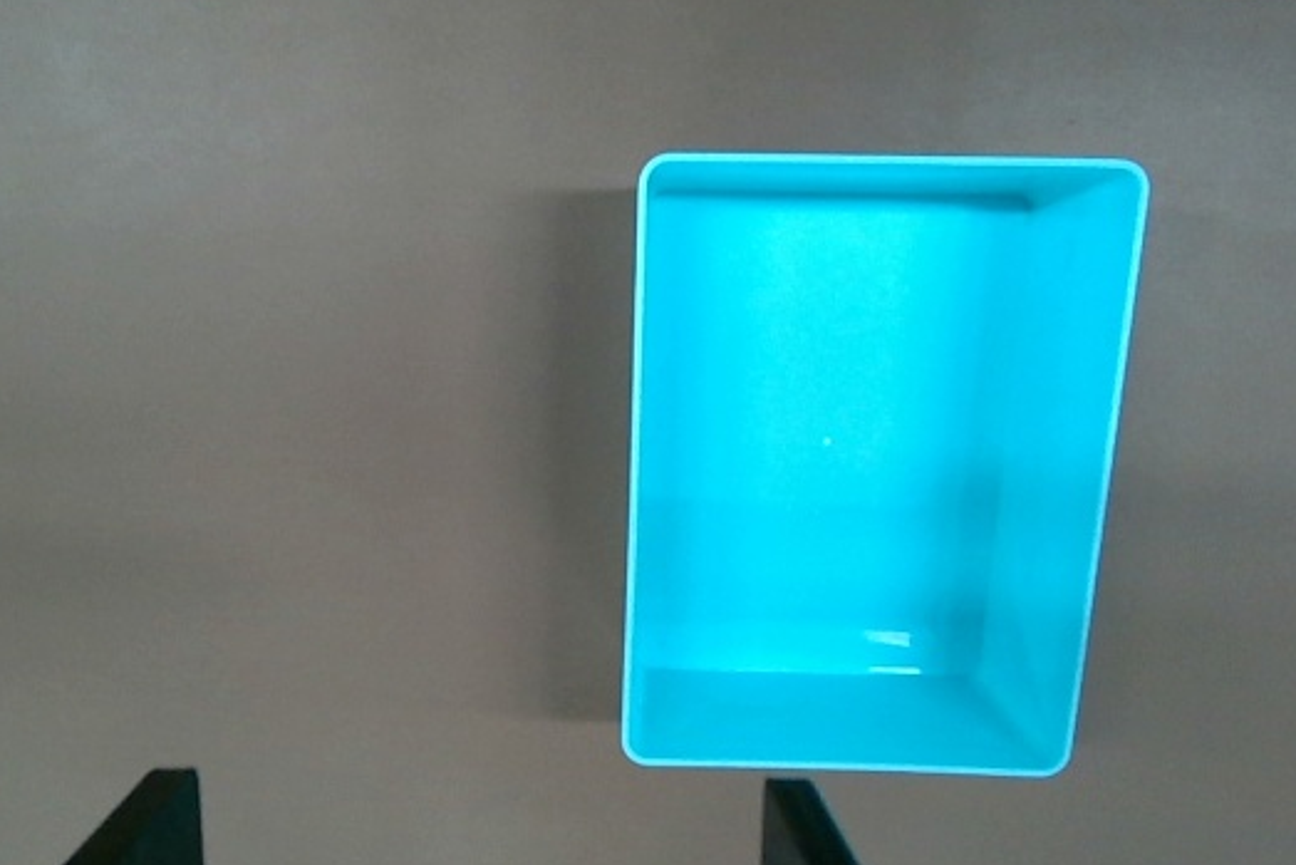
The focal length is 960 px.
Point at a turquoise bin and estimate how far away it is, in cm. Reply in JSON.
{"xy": [875, 407], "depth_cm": 57.4}
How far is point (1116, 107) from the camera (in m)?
0.53
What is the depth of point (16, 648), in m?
0.63
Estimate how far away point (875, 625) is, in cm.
60.2
